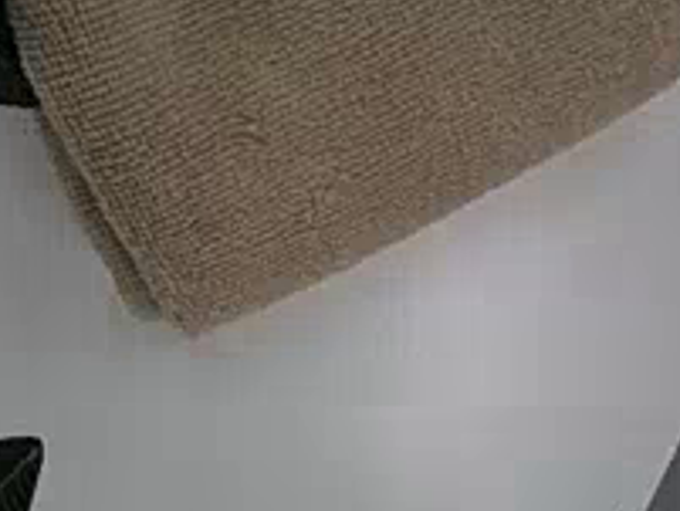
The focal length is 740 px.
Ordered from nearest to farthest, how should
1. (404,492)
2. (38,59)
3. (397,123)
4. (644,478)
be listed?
(38,59), (397,123), (404,492), (644,478)

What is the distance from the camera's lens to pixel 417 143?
7.76 inches

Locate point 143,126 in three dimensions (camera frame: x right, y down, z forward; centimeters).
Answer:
(-4.6, -3.0, 17.2)

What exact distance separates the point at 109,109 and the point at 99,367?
3.90 inches

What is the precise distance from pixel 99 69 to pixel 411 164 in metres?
0.08

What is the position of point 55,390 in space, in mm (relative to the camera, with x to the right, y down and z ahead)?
(-91, 43, 232)

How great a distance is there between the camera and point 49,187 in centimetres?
21.2

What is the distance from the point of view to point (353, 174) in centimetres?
19.4

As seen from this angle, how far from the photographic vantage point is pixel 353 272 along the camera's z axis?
251mm

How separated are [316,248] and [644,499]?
23.0 centimetres

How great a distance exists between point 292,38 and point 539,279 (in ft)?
0.47

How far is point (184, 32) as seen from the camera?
0.17 m

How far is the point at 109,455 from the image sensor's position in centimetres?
24.6

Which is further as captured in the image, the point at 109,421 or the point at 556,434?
the point at 556,434

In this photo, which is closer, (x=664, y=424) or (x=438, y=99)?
(x=438, y=99)

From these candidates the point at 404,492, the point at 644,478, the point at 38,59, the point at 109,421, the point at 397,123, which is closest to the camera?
the point at 38,59

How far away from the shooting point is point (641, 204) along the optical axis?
0.911 feet

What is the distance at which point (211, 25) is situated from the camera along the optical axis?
17.4cm

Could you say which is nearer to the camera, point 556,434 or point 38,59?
point 38,59

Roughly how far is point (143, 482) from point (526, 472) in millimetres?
156

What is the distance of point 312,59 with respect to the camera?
7.18 inches

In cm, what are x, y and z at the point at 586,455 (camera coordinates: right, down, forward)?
(10.5, 8.5, 31.4)

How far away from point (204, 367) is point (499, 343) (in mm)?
111
